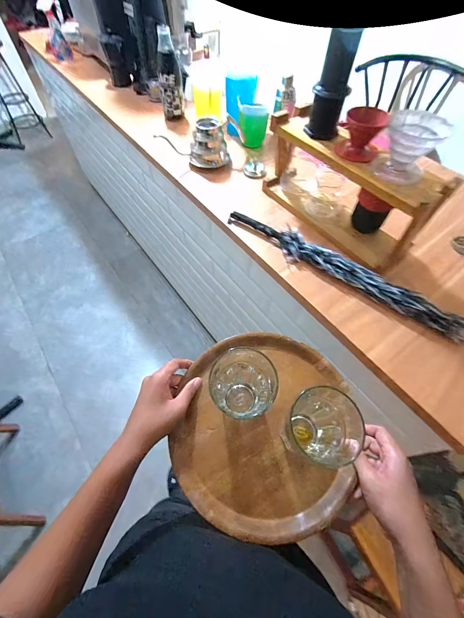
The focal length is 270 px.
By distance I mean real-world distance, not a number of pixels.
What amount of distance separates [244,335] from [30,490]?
145.3 centimetres

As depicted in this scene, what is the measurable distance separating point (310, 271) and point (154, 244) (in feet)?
3.596

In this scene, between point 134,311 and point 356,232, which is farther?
point 134,311

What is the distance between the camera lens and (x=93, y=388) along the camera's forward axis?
1527mm

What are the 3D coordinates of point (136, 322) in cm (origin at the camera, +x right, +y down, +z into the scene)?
(-60.0, 8.4, 170.5)

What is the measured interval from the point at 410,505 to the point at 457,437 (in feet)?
0.770

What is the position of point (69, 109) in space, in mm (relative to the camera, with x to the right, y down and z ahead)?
(-965, -1190, 1616)

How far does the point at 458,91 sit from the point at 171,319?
8.349 feet

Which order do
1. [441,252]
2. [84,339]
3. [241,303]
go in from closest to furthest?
1. [441,252]
2. [241,303]
3. [84,339]

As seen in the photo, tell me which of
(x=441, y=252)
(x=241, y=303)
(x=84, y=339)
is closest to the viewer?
(x=441, y=252)

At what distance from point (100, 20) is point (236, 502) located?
1.666 meters

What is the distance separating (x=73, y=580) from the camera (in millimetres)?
323

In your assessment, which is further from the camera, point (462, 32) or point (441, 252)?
point (462, 32)

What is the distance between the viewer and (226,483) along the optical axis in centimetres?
40.1

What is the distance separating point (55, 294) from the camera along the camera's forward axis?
180.7cm

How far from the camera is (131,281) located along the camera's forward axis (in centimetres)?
186.7

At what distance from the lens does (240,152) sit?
0.957 m

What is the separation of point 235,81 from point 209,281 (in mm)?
702

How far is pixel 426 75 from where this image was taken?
4.997ft

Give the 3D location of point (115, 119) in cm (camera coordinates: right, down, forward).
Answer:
(-43.5, -71.0, 101.6)

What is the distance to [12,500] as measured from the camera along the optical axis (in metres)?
1.243

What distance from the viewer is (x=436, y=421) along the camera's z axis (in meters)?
0.493

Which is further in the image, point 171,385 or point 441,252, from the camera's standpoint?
point 441,252
